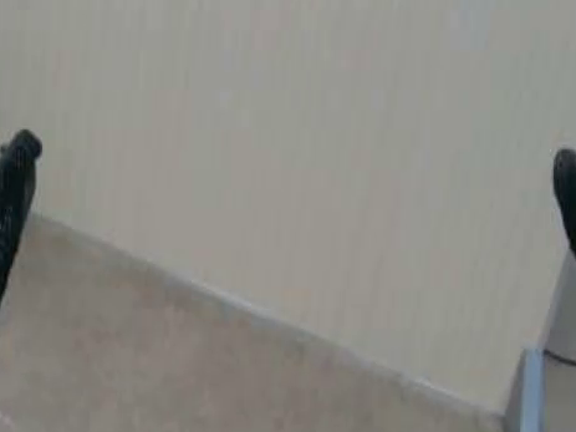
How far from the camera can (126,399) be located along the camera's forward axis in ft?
2.668

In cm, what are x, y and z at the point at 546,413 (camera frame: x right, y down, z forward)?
(46.0, 26.5, 112.3)

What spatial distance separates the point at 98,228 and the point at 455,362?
2.131 feet

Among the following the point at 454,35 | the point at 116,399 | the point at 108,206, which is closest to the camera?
the point at 116,399

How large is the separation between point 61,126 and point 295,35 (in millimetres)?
438

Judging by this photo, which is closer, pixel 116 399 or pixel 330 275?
pixel 116 399

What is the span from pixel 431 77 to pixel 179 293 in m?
0.499

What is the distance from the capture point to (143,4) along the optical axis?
0.999 m

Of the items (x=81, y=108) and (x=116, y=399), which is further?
(x=81, y=108)

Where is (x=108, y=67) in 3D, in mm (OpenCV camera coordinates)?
(-311, -191, 1031)

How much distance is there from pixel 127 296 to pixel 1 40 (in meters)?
0.418

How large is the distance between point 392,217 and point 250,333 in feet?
0.905

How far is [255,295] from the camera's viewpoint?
107.7 cm

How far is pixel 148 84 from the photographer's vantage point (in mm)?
1026

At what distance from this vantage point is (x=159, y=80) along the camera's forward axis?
3.352 feet

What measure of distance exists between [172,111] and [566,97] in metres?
0.625

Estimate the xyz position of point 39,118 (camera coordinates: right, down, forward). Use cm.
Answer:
(-45.2, -13.1, 107.4)

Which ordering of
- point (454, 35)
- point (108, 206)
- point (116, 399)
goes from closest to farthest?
point (116, 399) < point (454, 35) < point (108, 206)

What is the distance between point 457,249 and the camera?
1009mm

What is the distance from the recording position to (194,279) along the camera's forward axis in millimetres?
1088

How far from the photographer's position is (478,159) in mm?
974

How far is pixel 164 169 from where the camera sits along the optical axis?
1.054 m
